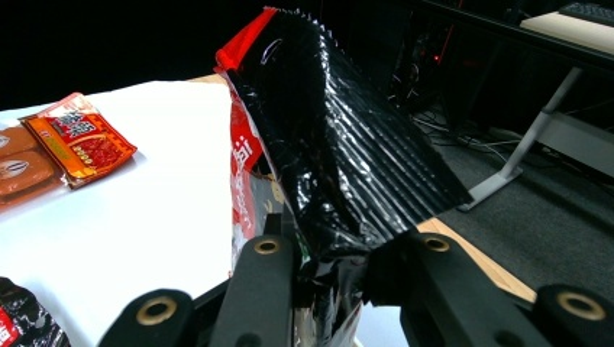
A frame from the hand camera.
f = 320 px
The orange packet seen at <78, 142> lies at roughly 42.1 cm from the camera.
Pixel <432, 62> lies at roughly 187.0 cm from the camera.
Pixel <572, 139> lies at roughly 129.6 cm from the camera.
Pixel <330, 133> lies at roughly 7.4 cm from the camera.
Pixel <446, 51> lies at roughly 182.7 cm from the camera.
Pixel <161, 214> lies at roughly 35.8 cm from the camera.
